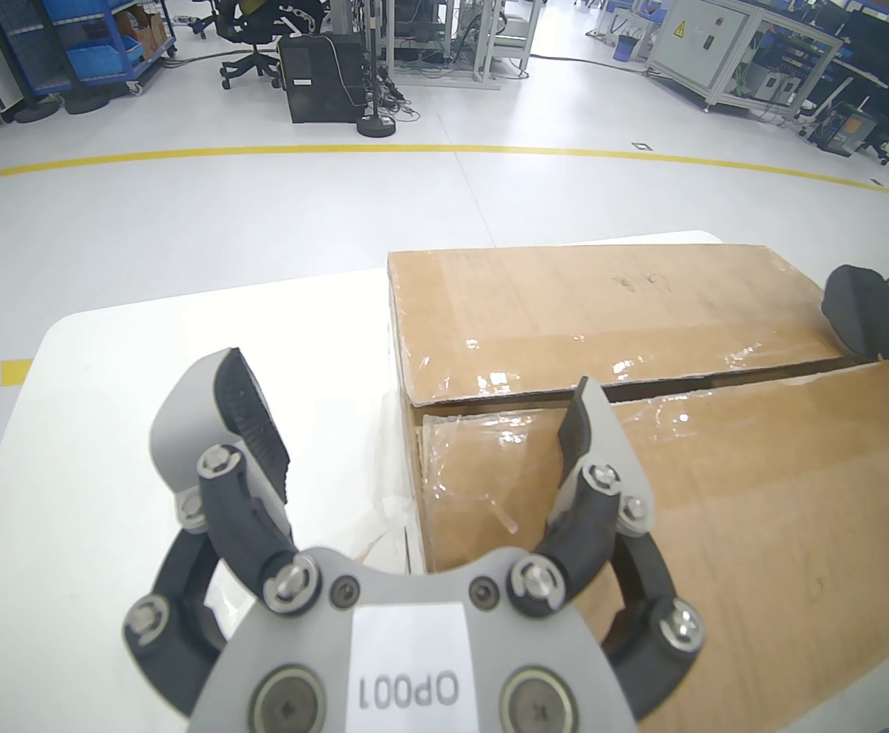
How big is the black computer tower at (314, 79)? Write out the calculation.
Actual size ≈ 49.1 cm
Opposite edges: (283, 82), (362, 76)
Apparent size = sqrt((362 - 283)^2 + (82 - 76)^2) = 79 px
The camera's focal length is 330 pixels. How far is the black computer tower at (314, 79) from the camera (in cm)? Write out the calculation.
Depth = focal length * actual size / apparent size = 330 * 49.1 / 79 = 205.1 cm
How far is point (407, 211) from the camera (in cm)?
164.7
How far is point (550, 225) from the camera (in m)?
1.662
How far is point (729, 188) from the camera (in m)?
2.079
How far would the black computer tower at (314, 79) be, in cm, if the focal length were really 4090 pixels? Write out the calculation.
Depth = focal length * actual size / apparent size = 4090 * 49.1 / 79 = 2542.0 cm
